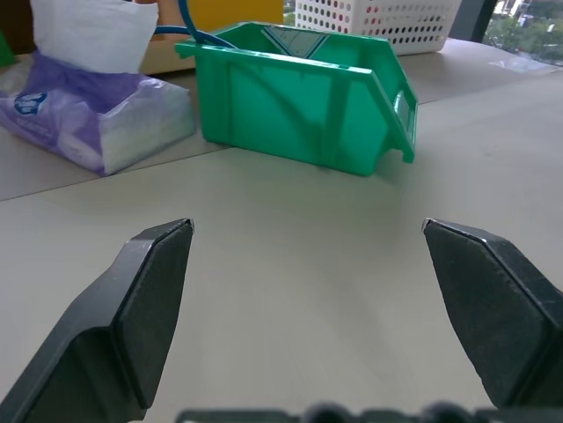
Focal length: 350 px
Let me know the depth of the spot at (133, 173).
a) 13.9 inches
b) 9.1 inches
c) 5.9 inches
b)

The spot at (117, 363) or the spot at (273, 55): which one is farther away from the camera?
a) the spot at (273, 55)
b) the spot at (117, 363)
a)

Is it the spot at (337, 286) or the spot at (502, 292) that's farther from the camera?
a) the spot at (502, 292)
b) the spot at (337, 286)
b)

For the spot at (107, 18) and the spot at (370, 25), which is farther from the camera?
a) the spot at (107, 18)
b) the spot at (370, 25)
b)

